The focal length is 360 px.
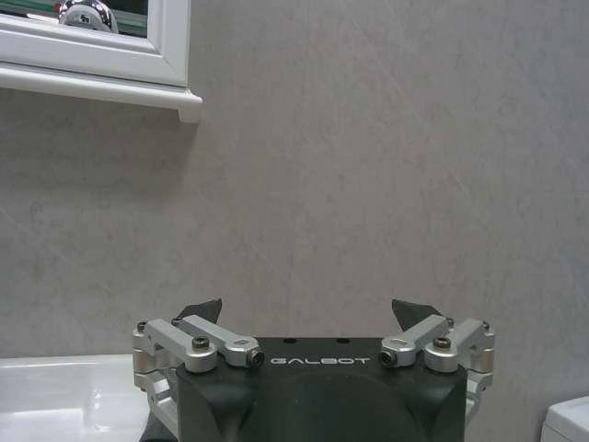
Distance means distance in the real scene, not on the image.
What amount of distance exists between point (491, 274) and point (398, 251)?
21.8cm

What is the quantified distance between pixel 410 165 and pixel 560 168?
0.35m

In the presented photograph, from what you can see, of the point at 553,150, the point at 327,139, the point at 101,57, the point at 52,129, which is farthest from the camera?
the point at 553,150

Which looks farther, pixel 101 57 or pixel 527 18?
pixel 527 18

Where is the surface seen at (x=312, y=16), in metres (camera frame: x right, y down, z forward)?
(0.035, -0.327, 0.559)

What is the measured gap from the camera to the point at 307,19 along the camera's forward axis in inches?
21.99

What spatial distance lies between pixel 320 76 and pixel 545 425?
2.855 ft

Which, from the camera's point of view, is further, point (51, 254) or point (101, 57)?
point (51, 254)

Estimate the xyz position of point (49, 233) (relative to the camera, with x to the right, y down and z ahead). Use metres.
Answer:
(-0.341, 0.014, 0.500)

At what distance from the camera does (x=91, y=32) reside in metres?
0.40

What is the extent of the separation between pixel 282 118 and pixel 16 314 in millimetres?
482

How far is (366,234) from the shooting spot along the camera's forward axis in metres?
0.62

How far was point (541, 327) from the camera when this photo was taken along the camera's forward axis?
0.75m

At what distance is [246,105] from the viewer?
0.55 meters

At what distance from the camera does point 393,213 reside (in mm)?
632

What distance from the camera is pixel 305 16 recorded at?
1.826 feet

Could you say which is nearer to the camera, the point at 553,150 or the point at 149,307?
the point at 149,307

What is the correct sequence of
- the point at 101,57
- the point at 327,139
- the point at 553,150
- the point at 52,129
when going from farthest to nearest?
1. the point at 553,150
2. the point at 327,139
3. the point at 52,129
4. the point at 101,57

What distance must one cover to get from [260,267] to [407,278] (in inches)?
10.74

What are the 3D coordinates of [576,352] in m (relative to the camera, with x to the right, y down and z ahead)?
(0.637, 0.288, 0.787)

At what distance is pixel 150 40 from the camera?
416 millimetres

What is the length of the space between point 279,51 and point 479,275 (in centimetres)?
55.5

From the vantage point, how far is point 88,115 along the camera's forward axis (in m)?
0.50
